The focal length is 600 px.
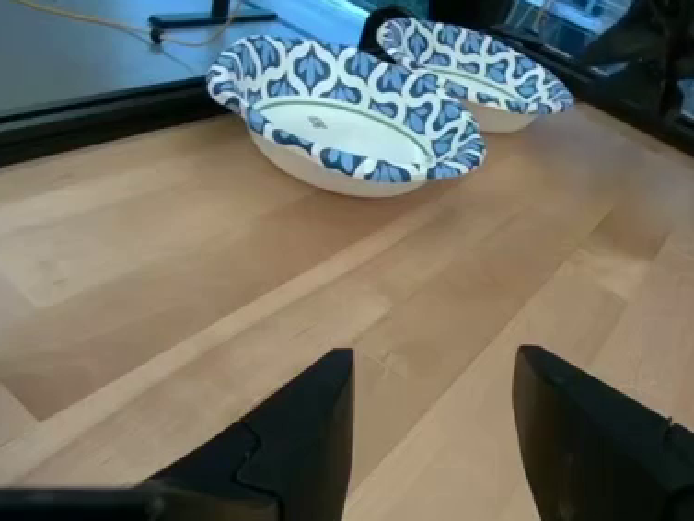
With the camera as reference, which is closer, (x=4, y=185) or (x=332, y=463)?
(x=332, y=463)

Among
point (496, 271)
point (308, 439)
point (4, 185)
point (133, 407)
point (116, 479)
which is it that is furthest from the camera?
point (496, 271)

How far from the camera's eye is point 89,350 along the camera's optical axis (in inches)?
9.12

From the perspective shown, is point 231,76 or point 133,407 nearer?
point 133,407

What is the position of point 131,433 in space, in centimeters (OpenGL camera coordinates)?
(-7.4, -6.0, -20.9)

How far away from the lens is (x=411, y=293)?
309 mm

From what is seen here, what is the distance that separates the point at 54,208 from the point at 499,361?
22.5cm

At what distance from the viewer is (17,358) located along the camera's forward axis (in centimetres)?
22.1

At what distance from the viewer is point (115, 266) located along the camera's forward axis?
0.887 feet

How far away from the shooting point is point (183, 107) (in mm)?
386

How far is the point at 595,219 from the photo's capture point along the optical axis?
439mm

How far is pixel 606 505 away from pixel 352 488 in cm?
15.7

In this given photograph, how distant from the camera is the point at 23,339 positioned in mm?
228

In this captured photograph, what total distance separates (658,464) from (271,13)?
134.81 inches

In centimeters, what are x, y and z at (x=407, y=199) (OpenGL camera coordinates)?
(4.0, 3.9, -38.6)

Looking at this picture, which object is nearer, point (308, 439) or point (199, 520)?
point (199, 520)

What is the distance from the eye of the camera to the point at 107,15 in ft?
8.510

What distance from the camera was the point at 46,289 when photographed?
0.250 meters

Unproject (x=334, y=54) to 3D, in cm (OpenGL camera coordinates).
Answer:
(-0.9, 15.4, -45.2)

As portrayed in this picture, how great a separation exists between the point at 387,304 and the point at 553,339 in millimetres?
92

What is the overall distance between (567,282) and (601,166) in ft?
0.721

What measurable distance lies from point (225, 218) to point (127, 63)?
224.5 cm

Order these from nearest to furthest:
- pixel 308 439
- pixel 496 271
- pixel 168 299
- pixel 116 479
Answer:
pixel 308 439, pixel 116 479, pixel 168 299, pixel 496 271
